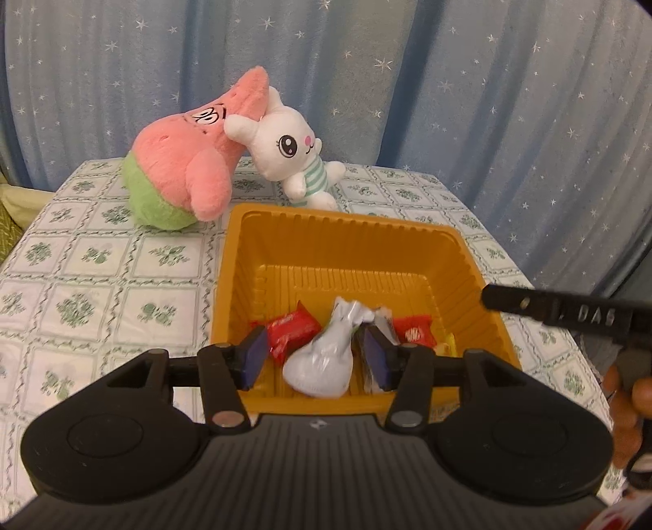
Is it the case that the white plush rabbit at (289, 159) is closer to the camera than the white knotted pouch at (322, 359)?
no
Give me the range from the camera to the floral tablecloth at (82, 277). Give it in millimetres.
Roughly 270 millimetres from the viewpoint.
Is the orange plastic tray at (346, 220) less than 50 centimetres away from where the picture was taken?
yes
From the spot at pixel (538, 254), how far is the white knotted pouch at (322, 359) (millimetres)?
It comes to 1091 millimetres.
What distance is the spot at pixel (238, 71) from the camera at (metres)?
I'd estimate 0.54 metres.
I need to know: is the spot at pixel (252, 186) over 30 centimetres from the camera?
yes
